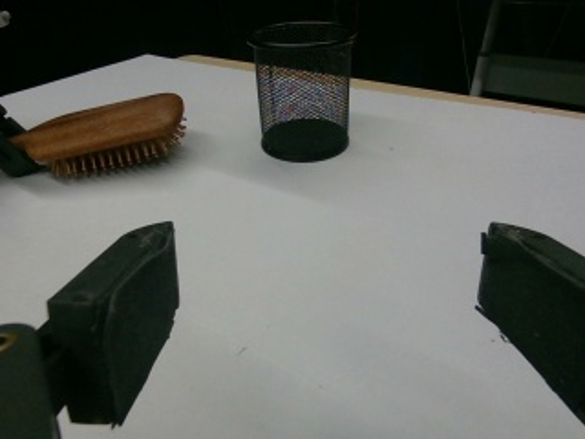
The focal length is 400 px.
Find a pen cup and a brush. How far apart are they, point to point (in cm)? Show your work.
Pen cup: pixel (304, 48), depth ≈ 28.8 cm
Brush: pixel (121, 134), depth ≈ 31.8 cm
Difference in the image plane ≈ 15.6 cm
Depth difference = 31.8 − 28.8 = 3.0 cm
Straight-line distance = √(difference in the image plane² + depth difference²) = √(15.6² + 3.0²) = 15.9 cm
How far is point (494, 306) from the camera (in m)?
0.093
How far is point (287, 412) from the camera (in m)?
0.170
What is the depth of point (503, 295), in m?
0.089
